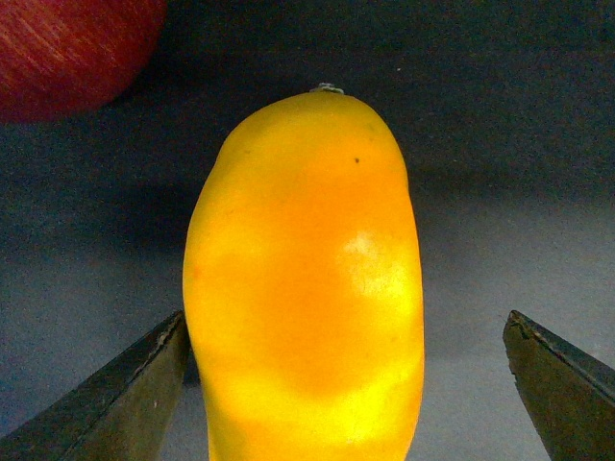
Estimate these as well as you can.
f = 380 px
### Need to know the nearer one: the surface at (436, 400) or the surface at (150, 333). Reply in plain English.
Closer: the surface at (150, 333)

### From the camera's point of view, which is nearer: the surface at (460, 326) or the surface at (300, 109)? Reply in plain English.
The surface at (300, 109) is the nearer one.

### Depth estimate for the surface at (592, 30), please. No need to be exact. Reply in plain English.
About 14 cm.

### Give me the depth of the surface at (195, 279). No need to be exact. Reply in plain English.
Roughly 8 cm.

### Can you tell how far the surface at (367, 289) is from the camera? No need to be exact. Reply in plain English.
8 cm or so.

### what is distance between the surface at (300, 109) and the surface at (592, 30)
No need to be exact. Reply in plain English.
13 cm

